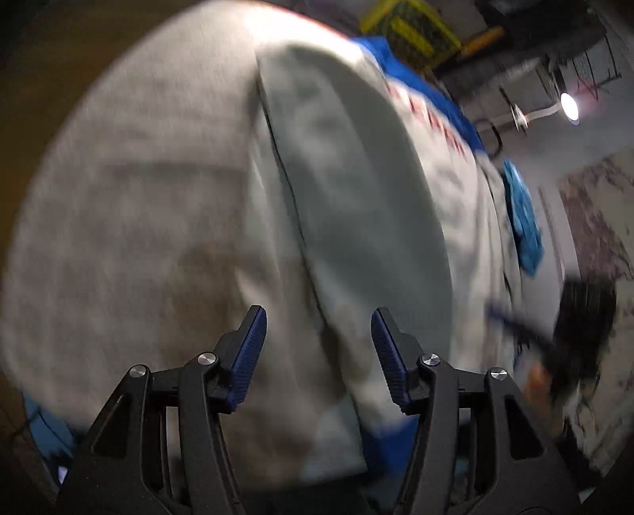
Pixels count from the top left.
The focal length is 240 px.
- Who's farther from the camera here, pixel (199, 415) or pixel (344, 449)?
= pixel (344, 449)
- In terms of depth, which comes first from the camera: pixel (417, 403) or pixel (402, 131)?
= pixel (417, 403)
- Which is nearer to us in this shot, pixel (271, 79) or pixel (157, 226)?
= pixel (157, 226)
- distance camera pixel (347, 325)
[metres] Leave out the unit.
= 0.176
